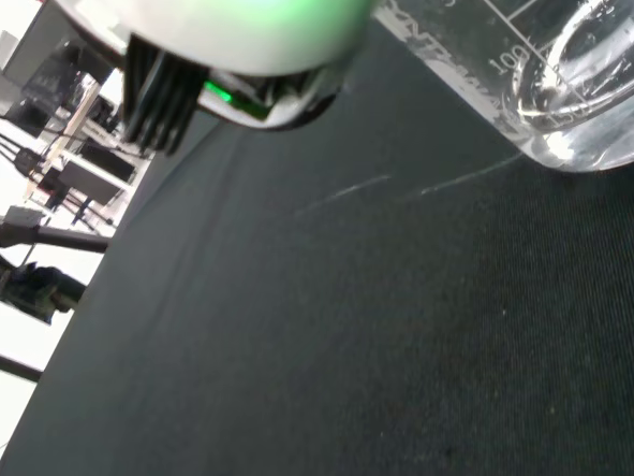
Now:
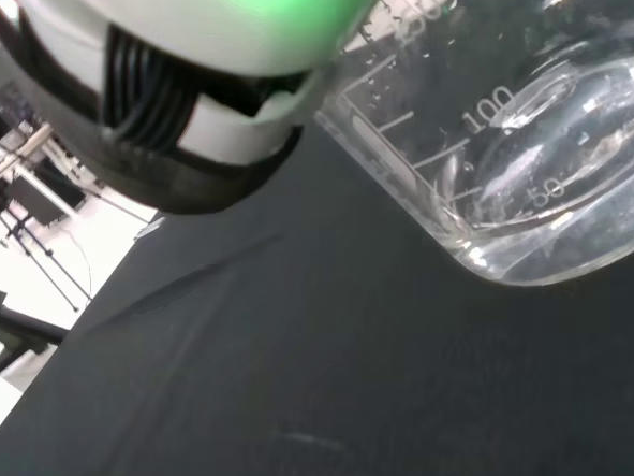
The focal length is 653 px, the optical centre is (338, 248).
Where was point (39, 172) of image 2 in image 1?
[86, 153]
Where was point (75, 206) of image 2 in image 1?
[128, 180]
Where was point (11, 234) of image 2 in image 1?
[77, 219]
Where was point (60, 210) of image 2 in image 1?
[115, 186]
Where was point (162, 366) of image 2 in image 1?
[194, 217]
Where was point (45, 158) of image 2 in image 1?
[88, 138]
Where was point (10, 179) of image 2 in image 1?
[60, 167]
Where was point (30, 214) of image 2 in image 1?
[89, 197]
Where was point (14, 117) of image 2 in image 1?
[49, 105]
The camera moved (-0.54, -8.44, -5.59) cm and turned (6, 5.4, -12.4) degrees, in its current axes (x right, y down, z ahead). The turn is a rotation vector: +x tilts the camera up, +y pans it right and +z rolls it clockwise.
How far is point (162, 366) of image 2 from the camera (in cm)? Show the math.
Match in image 1: (194, 217)
Lens distortion: small
Without the rotation = (194, 217) rotated by (-6, -5.4, 12.4) degrees = (132, 247)
Disparity in y = 247 - 366 = -119 px
Pixels from centre = 247 - 248 = -1 px
Depth = (focal length · move down - pixels from centre · move ahead) / disparity = (653 · (-8.44) - (-1) · (-5.59)) / (-119) = (-5511.32 - 5.59) / (-119) = -5516.91 / (-119) = 46.4 cm
